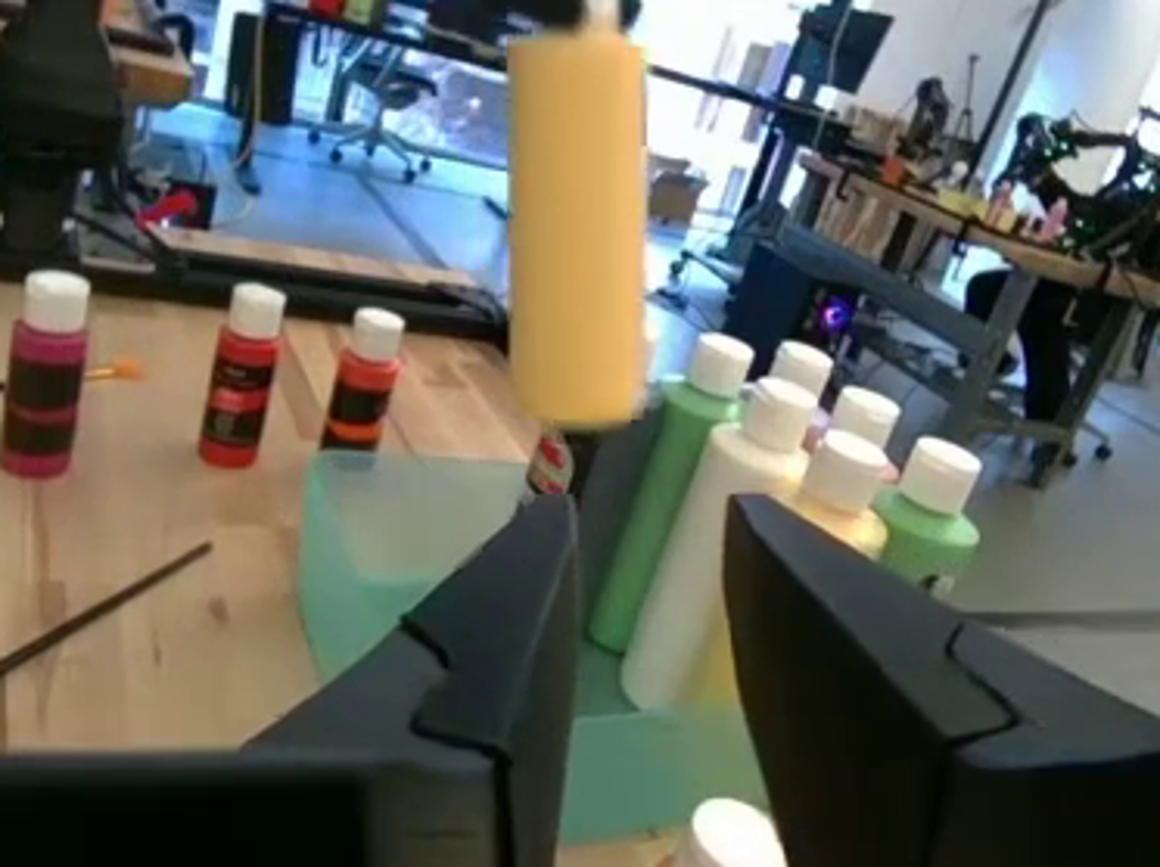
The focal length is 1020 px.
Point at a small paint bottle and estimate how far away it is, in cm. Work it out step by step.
Pixel: (54, 340)
Edges: (31, 478), (60, 272)
Apparent size = √((60 − 31)² + (478 − 272)²) = 208 px
Physical size ≈ 10.4 cm
Depth = focal length × physical size ÷ apparent size = 1020 × 10.4 ÷ 208 = 51.0 cm
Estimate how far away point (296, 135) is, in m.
4.826
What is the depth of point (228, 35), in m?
4.361
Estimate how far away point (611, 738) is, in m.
0.355
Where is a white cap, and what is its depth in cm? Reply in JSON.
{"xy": [729, 862], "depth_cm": 26.0}
